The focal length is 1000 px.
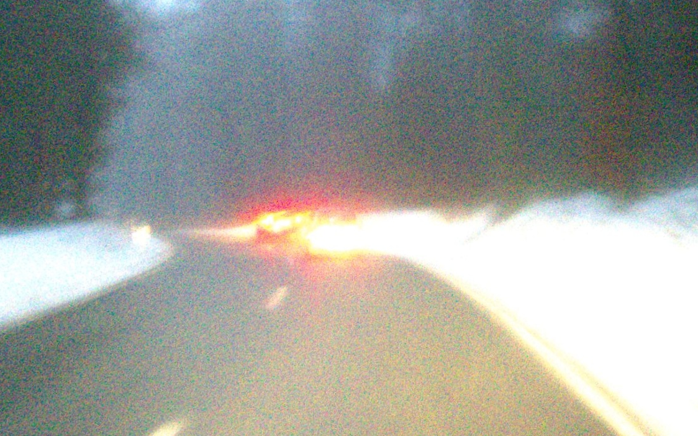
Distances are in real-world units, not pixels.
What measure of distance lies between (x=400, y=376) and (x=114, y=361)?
2.95 metres

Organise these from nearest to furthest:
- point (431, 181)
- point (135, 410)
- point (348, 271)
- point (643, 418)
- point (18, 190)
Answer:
point (643, 418) < point (135, 410) < point (348, 271) < point (18, 190) < point (431, 181)

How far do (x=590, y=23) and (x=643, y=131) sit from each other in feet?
9.16

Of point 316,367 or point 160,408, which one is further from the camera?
point 316,367

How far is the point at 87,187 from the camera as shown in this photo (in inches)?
1667

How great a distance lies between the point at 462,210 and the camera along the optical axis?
4484 cm

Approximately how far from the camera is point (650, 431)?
21.0ft

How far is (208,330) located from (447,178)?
3389 cm

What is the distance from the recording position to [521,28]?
28.7 metres

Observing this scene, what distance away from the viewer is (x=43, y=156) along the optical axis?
3485 centimetres

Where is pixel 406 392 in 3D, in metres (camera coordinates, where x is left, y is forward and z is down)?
(-0.45, 7.90, 1.31)

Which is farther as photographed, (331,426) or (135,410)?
(135,410)

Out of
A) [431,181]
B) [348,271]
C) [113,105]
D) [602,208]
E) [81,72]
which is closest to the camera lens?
[602,208]

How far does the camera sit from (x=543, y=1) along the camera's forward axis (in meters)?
24.8

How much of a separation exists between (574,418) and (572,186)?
22.7 metres

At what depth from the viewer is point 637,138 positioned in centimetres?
2201

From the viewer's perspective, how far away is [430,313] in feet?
45.4

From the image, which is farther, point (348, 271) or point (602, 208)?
point (348, 271)

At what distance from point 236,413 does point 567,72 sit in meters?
18.3

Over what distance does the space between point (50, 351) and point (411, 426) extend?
5126mm

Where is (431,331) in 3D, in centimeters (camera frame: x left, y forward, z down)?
(-95, 1148, 124)

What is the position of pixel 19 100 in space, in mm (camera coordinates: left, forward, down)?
(10134, 31897, -3470)

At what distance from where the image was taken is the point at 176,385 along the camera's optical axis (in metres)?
8.35
